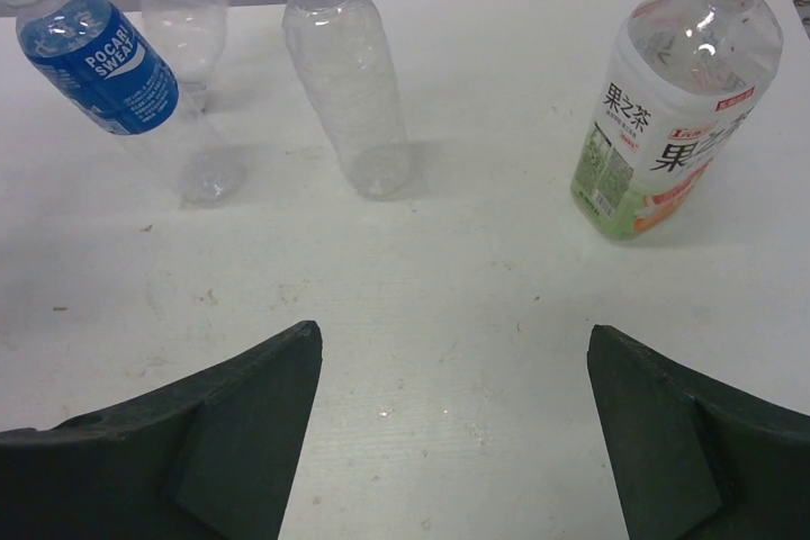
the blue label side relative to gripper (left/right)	left
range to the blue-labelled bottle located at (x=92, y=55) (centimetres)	29.6
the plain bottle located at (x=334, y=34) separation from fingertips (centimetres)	22.7
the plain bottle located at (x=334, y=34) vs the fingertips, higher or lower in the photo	higher
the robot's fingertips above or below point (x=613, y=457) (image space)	above
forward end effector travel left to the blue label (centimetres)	21.2
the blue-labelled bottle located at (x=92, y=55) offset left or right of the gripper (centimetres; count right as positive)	-22.3
